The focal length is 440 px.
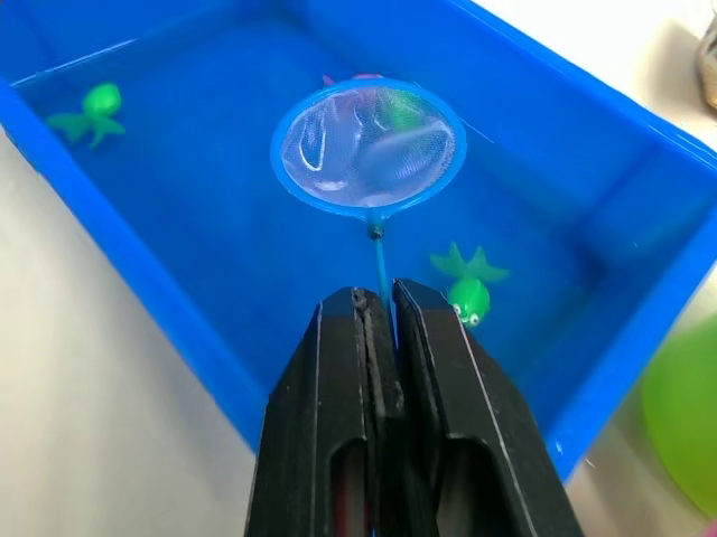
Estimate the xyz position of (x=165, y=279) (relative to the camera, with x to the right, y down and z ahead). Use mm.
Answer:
(-60, 4, 135)

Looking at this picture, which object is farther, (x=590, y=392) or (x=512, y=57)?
(x=512, y=57)

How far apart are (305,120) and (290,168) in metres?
0.024

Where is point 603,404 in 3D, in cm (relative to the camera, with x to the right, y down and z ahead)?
(6.9, 3.9, 12.3)

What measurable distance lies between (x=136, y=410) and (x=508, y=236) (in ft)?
0.614

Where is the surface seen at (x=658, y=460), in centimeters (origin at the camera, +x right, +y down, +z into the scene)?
(12.7, 8.3, 18.4)

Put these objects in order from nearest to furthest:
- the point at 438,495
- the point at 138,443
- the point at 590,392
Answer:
the point at 438,495
the point at 590,392
the point at 138,443

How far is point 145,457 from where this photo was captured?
0.177 m

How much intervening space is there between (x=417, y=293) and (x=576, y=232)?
17.0 cm

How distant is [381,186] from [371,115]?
34mm

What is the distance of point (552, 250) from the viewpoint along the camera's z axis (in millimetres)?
216

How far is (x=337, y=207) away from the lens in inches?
6.34

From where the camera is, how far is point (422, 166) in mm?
168

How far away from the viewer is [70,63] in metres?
0.242

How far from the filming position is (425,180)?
0.164 meters

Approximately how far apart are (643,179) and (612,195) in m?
0.015

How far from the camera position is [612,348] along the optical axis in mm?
133

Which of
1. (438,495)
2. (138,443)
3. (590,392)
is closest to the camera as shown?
(438,495)

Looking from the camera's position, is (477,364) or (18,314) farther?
(18,314)

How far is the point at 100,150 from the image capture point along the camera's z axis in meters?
0.225

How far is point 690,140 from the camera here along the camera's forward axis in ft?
0.569

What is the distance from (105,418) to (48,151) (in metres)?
0.108
